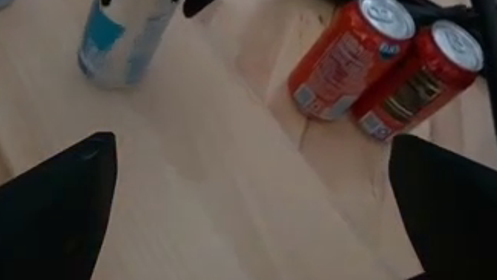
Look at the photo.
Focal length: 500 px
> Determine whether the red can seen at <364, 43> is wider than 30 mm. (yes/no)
yes
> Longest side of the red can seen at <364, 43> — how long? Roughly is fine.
127 mm
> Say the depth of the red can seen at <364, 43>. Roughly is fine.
403 mm
